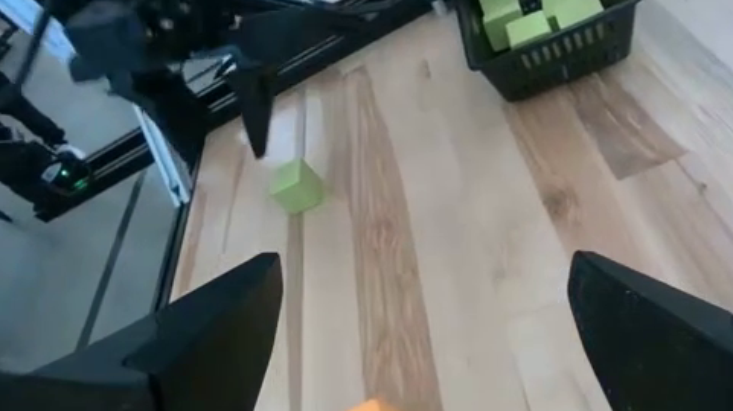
depth from camera for the point at (60, 268)
(in m)
2.287 meters

Find the depth of the point at (182, 87). (in m)
0.562 meters

how far away is the point at (482, 86) from the camera in this shot
(in m)
0.391 meters

Depth estimate for the point at (422, 111), please. (in m)
0.410 meters

Which sits in front relative to the camera, the point at (323, 306) or the point at (520, 241)?
the point at (520, 241)

